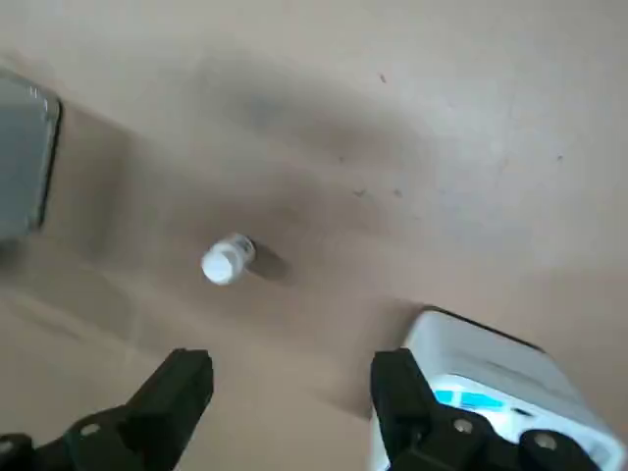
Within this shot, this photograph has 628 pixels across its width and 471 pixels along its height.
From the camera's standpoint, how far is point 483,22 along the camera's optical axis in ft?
1.00

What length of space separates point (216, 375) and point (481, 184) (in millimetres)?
358

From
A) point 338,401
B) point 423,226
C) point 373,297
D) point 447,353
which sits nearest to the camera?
point 447,353

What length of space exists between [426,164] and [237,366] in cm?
30.4

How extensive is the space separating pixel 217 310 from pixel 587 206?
0.38 m

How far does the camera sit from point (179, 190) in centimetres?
39.2

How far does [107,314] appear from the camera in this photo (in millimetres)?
454

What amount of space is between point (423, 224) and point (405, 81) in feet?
0.42

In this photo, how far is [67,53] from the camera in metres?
0.37

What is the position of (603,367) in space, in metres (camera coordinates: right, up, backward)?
(0.279, -0.125, -0.366)

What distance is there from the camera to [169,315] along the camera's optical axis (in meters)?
0.44

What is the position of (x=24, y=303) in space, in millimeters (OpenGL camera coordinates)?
(-367, -80, -471)

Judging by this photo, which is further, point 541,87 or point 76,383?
point 76,383

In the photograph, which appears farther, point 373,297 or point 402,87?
point 373,297

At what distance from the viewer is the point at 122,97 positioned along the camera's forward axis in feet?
1.23

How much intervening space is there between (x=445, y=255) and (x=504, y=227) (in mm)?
58

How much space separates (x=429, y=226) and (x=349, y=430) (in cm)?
25.8

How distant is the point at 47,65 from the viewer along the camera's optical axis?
1.241ft

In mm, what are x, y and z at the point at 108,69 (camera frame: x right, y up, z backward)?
(-204, 167, -369)

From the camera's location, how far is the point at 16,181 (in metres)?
0.38

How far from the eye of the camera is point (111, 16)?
354 mm

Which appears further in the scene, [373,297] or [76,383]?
[76,383]

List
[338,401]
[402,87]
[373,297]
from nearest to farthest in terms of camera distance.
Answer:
[402,87]
[373,297]
[338,401]
